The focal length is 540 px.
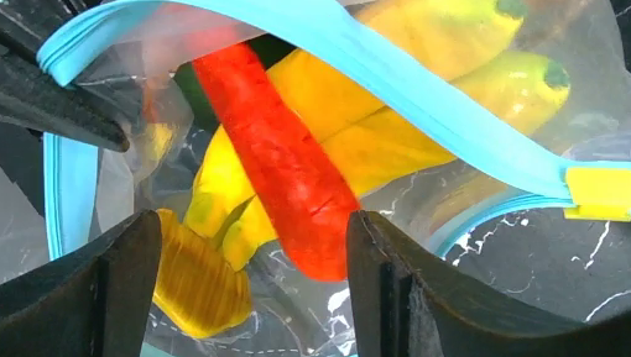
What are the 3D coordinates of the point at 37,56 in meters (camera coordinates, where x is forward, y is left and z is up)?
(0.095, 0.051, 0.023)

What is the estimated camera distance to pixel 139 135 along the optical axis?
0.121 m

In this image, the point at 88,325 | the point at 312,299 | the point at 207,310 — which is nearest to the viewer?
the point at 88,325

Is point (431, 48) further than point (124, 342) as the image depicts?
Yes

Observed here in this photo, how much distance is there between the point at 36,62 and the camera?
0.096 metres

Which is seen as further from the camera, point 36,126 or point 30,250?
point 30,250

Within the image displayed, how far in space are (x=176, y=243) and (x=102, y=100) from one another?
96 millimetres

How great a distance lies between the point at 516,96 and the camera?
0.501 ft

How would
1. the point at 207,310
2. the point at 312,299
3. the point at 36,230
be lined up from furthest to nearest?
the point at 36,230
the point at 312,299
the point at 207,310

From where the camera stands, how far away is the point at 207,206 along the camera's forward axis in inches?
8.28

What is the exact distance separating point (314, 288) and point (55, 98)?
0.918 feet

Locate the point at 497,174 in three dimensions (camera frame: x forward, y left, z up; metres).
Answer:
(0.119, -0.039, 0.001)

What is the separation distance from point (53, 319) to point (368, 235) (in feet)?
0.219

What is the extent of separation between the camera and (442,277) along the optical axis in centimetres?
9.5

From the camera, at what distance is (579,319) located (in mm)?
332

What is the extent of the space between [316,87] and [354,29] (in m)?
0.100

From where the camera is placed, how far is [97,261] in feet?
0.324

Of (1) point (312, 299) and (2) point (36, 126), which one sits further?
(1) point (312, 299)

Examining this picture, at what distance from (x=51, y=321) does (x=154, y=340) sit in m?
0.138

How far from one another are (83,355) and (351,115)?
137 millimetres

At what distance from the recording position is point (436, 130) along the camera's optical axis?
110 mm

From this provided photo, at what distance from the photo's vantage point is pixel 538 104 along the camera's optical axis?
6.01 inches

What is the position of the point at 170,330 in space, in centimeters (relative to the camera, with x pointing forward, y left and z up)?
(20.9, 5.7, -6.0)
